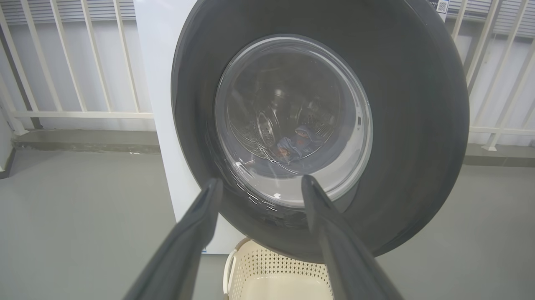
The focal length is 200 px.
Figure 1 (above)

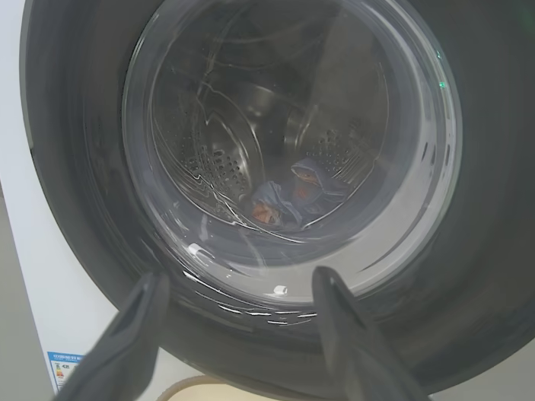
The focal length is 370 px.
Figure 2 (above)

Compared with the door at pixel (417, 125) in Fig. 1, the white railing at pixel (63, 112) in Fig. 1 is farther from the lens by 114 cm.
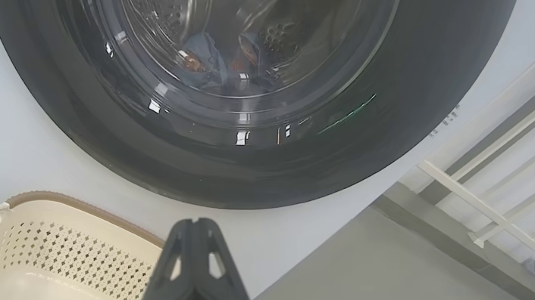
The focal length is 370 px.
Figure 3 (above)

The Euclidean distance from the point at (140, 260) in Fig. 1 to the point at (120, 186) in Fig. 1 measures 55 cm.
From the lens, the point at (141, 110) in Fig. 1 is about 139 cm away.
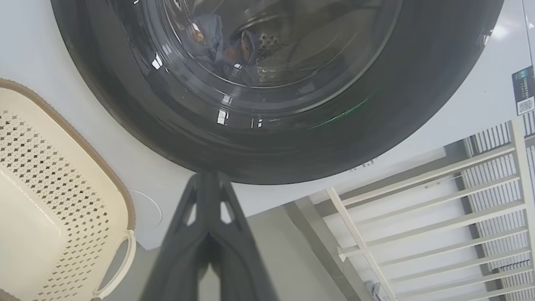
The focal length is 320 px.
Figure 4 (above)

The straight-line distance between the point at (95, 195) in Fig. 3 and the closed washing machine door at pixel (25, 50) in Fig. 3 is 22 cm.
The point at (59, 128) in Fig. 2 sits 36 cm from the camera.
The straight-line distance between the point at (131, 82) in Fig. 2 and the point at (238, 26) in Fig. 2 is 12 cm.
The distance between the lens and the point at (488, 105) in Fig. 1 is 140 cm.
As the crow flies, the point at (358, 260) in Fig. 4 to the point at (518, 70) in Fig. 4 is 195 cm.
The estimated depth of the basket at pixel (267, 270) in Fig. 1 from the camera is 62 cm.
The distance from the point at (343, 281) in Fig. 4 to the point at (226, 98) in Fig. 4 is 188 cm.
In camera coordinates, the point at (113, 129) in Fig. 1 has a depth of 147 cm.
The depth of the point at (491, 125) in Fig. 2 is 37 cm.
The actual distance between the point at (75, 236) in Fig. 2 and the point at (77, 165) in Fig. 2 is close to 8 cm.
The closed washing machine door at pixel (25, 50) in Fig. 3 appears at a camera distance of 36 cm.
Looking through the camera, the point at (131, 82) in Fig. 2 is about 39 cm away.
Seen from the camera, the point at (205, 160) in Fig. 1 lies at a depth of 47 cm.
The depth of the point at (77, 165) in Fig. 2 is 39 cm.
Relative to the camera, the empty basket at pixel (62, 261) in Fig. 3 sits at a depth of 51 cm.
